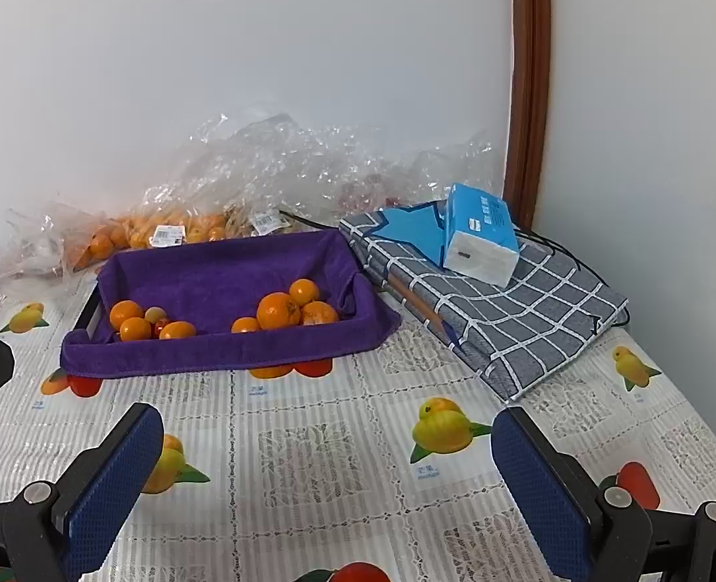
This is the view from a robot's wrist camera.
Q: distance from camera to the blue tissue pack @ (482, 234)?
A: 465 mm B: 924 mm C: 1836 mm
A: A
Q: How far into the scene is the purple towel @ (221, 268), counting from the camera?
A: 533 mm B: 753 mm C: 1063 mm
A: A
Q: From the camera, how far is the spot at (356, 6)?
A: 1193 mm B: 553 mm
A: B
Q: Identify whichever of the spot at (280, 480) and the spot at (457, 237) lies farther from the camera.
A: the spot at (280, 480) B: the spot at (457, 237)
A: B
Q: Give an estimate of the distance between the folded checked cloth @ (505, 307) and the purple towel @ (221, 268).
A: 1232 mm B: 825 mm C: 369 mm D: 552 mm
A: C
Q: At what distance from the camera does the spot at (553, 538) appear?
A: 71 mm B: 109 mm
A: A
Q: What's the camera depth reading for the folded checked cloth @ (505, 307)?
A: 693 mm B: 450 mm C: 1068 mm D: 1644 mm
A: B
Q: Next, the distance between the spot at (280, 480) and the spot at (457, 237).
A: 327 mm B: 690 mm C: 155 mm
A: A
